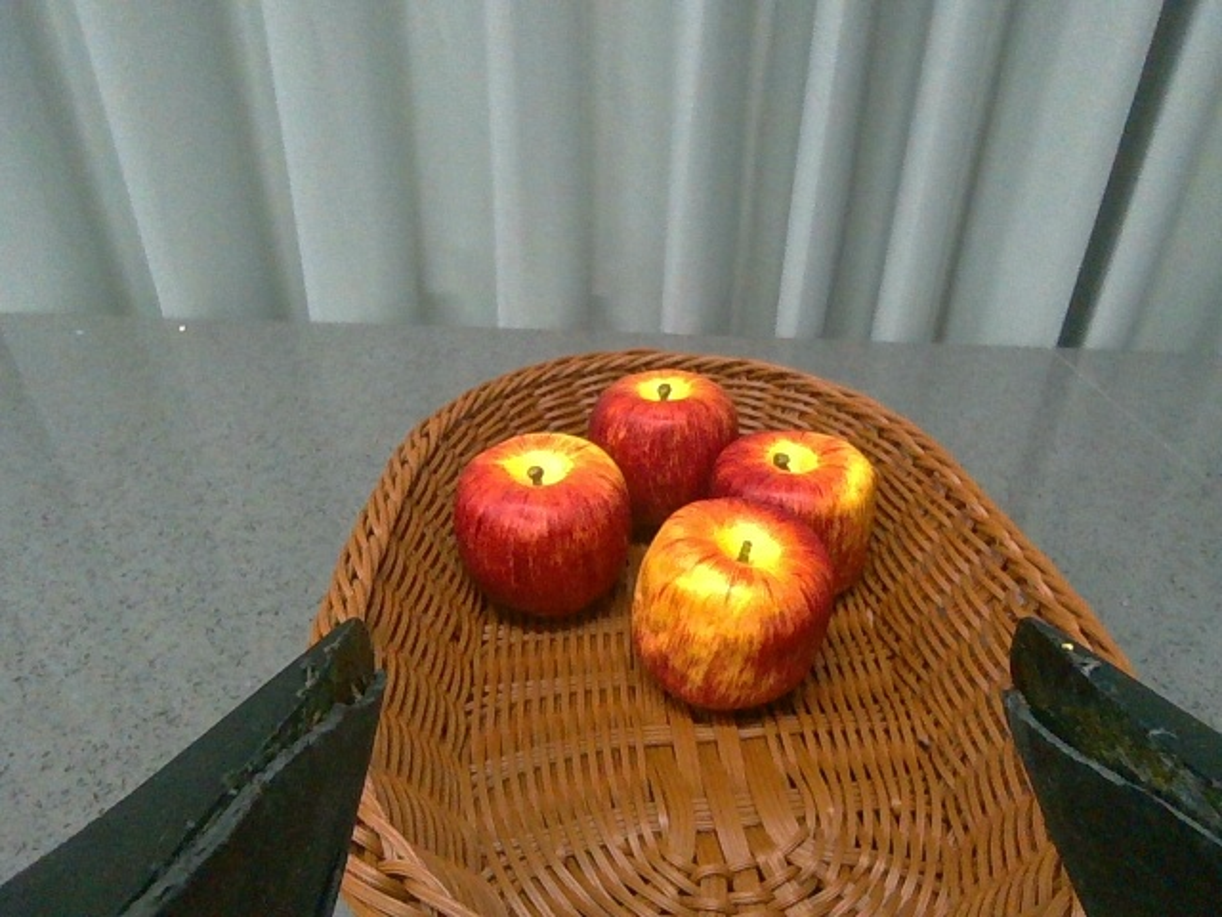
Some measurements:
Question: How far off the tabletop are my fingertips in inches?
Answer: 6.1 inches

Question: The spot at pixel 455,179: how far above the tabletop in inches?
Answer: 4.5 inches

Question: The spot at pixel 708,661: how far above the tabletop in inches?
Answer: 1.8 inches

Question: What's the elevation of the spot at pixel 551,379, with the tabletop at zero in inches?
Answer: 2.5 inches

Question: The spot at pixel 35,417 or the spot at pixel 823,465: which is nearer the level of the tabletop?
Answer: the spot at pixel 35,417

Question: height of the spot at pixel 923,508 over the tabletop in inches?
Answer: 2.1 inches

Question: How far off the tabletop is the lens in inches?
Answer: 8.8 inches

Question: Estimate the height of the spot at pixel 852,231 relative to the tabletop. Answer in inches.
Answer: 3.2 inches

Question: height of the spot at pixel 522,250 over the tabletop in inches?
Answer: 2.6 inches

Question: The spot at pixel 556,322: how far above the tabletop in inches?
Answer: 0.0 inches

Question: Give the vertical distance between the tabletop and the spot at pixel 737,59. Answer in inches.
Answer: 8.2 inches

